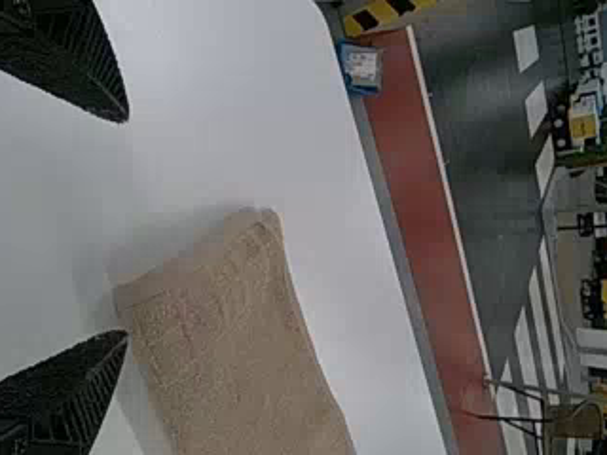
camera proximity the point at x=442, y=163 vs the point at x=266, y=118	the point at x=266, y=118
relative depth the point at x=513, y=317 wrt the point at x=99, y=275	13.2 feet
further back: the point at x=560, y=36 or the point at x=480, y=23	the point at x=560, y=36
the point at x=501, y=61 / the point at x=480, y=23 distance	2.5 feet
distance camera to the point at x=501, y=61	16.0 feet
